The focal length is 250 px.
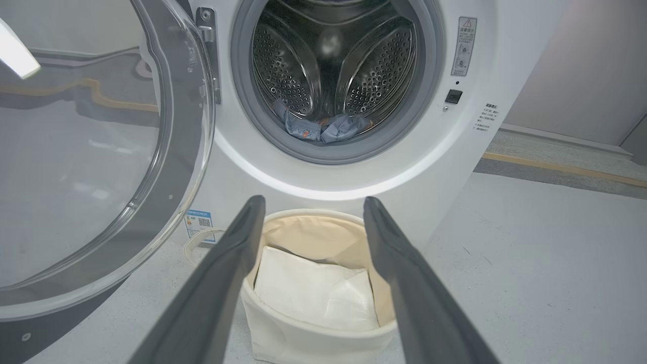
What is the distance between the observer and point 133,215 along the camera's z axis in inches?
11.79

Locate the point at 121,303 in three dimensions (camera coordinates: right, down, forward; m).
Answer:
(-0.443, 0.281, 0.530)

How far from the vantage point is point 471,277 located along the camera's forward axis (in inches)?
27.92

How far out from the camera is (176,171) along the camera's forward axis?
30.5cm

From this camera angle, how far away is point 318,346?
36.6 cm

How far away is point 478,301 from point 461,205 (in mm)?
408

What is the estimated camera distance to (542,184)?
119.4cm

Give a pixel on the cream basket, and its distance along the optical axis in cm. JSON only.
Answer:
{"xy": [282, 338], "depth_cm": 37.7}

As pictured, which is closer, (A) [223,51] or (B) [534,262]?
(A) [223,51]

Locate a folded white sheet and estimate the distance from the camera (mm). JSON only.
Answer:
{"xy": [313, 290], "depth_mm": 532}

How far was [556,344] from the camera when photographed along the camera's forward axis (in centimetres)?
57.9

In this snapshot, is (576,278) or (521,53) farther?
(576,278)

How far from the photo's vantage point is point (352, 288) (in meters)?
0.538

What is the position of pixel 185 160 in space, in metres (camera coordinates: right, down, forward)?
(-0.166, -0.020, 0.300)

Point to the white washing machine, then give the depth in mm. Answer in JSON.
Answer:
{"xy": [455, 167], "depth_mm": 471}

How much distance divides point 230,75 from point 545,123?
1.621 metres

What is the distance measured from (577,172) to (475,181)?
538mm

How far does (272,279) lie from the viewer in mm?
493

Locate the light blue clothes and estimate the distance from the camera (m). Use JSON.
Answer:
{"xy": [324, 129], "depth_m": 0.526}

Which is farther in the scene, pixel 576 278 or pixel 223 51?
pixel 576 278

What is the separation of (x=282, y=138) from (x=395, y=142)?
215 millimetres
